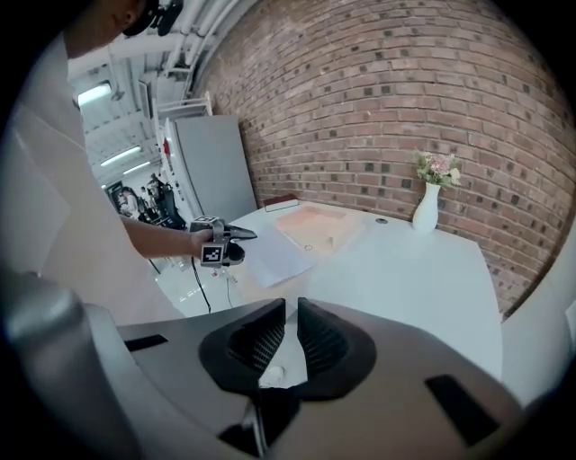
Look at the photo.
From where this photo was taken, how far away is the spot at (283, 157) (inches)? 37.7 inches
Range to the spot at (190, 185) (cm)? 90.2 centimetres
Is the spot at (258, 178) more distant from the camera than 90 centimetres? yep
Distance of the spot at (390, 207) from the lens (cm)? 61.3 centimetres
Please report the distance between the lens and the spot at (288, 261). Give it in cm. 45.9 centimetres
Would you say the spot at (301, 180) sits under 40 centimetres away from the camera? nope
